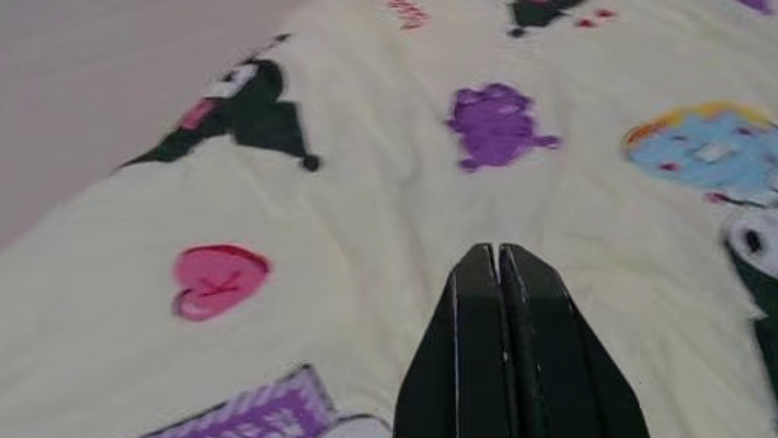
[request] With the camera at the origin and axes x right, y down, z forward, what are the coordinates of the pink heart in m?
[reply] (-0.165, 0.062, 0.445)
